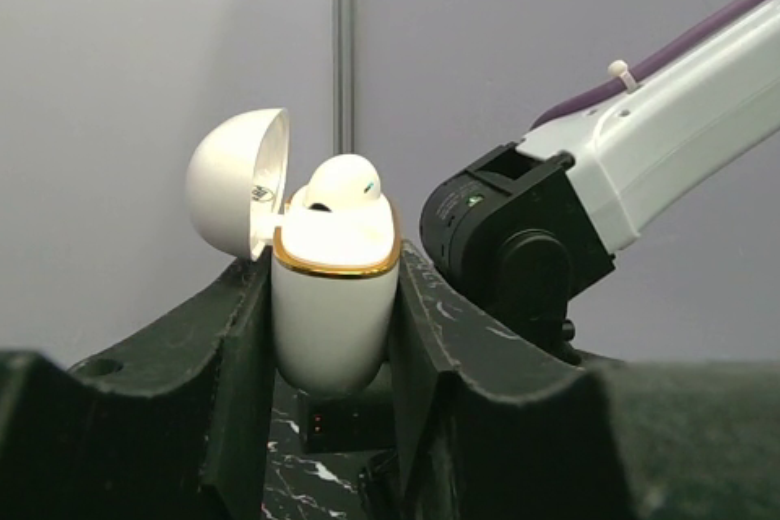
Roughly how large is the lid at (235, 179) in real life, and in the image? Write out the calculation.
True size ≈ 2.8 cm
Endpoints: (225, 250), (245, 115)
Size in the image = √((245 − 225)² + (250 − 115)²) = 136 px
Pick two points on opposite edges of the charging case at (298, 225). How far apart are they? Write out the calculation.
True size ≈ 5.5 cm
Endpoints: (235, 118), (380, 364)
Size in the image = √((380 − 235)² + (364 − 118)²) = 286 px
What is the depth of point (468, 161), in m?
0.944
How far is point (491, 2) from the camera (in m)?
0.890
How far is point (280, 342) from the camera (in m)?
0.110
